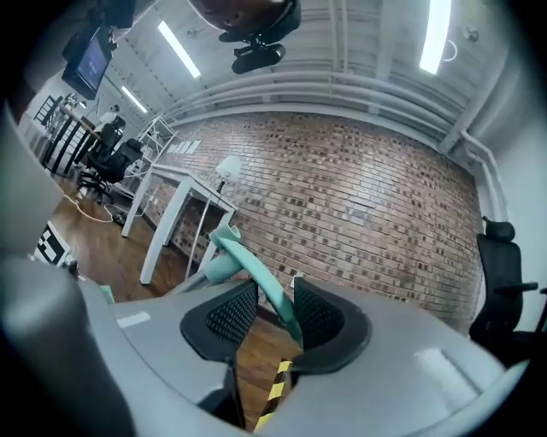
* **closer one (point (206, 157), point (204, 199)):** point (204, 199)
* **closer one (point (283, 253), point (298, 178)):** point (283, 253)
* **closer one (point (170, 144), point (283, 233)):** point (283, 233)
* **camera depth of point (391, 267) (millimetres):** 767
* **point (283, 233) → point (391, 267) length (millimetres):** 924
